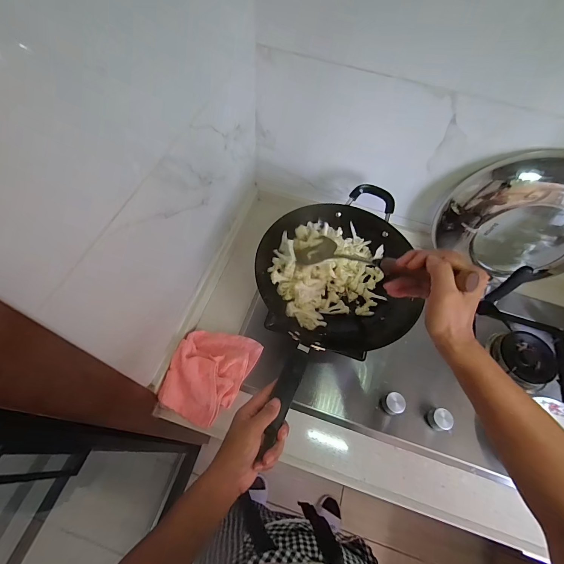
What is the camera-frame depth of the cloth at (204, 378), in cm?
57.3
